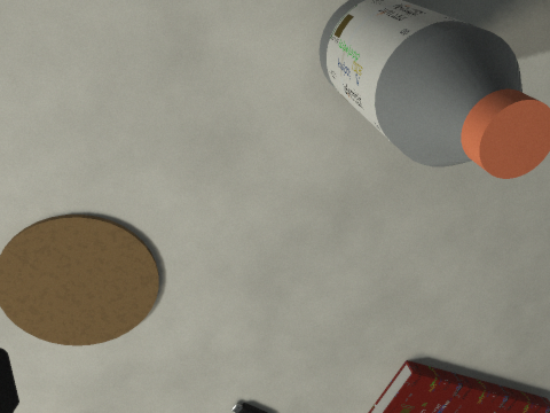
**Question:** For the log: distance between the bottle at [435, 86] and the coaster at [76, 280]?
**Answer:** 25.5 centimetres

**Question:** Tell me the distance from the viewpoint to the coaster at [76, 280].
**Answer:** 35.3 centimetres

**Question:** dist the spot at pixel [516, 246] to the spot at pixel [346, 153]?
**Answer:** 17.0 centimetres

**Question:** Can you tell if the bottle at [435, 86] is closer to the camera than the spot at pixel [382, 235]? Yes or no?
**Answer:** yes

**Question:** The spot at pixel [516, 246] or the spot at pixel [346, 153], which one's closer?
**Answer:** the spot at pixel [346, 153]

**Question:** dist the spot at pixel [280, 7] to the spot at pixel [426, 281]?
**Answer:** 23.5 centimetres

